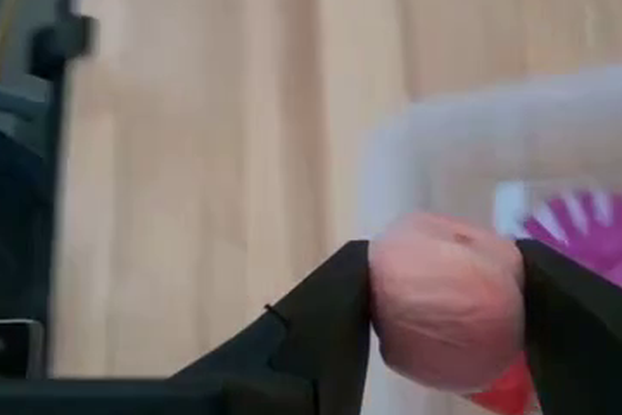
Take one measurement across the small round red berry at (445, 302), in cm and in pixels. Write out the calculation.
Actual span ≈ 3.0 cm
Edges: (445, 217), (445, 389)
Apparent span = 389 - 217 = 172 px
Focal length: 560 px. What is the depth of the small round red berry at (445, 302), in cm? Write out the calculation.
Depth = focal length · actual span / apparent span = 560 · 3.0 / 172 = 9.8 cm
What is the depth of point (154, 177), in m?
0.302
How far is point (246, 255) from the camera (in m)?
0.266
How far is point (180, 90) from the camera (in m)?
0.307
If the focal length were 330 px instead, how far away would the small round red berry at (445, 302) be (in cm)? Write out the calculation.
Depth = focal length · actual span / apparent span = 330 · 3.0 / 172 = 5.8 cm
